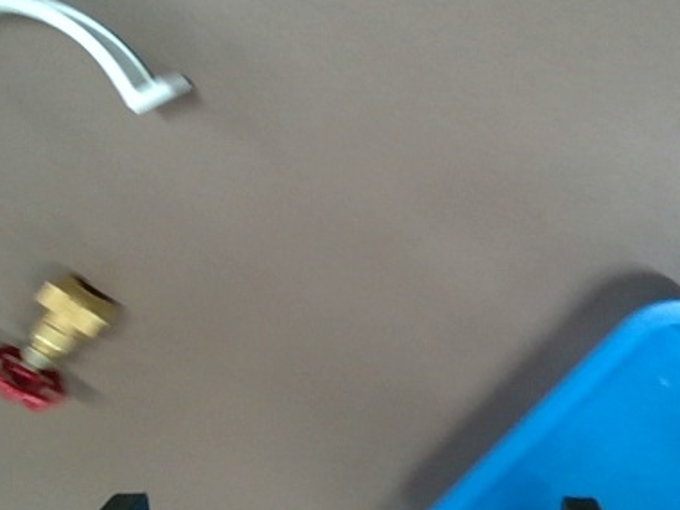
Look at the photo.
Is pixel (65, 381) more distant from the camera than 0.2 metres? yes
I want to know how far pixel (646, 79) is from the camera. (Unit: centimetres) 35.8
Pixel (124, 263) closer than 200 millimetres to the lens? no
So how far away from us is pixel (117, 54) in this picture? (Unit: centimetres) 37.2
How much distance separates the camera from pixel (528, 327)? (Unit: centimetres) 40.5
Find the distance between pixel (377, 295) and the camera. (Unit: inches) 16.2
